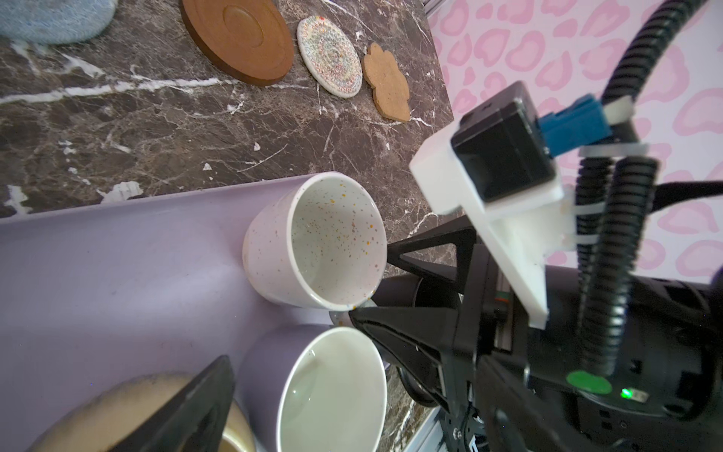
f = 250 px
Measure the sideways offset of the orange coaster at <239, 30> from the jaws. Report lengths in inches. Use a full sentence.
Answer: I need to move sideways to line up with the orange coaster at <239, 30>, and the move is 4.3 inches left.
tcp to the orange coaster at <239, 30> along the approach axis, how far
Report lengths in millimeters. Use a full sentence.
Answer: The forward distance from the fingertips along the tool axis to the orange coaster at <239, 30> is 249 millimeters.
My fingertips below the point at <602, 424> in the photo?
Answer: No.
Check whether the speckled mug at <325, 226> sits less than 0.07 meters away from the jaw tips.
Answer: No
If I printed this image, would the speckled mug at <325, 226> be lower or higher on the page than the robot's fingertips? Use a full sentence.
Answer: The speckled mug at <325, 226> is higher in the image.
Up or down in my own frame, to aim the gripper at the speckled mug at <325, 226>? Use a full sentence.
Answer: For pointing at the speckled mug at <325, 226>, the required vertical shift in the gripper's own frame is down.
